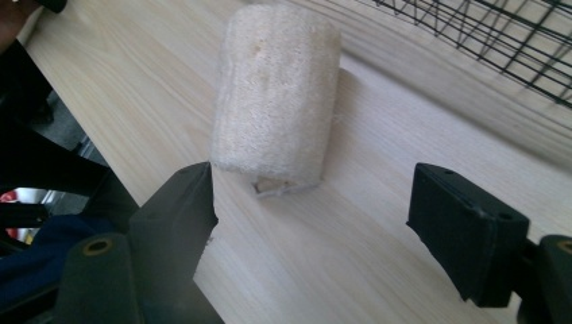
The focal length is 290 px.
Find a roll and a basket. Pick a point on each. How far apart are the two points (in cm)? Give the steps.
Roll: pixel (275, 95), depth: about 13.2 cm
Basket: pixel (501, 33), depth: about 14.9 cm
Offset in the image plane: about 12.0 cm
Depth offset = 14.9 - 13.2 = 1.7 cm
Distance = sqrt(offset in the image plane^2 + depth offset^2) = sqrt(12.0^2 + 1.7^2) = 12.1 cm
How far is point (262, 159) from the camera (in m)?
0.128
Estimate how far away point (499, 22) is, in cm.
15.0
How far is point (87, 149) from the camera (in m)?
1.169
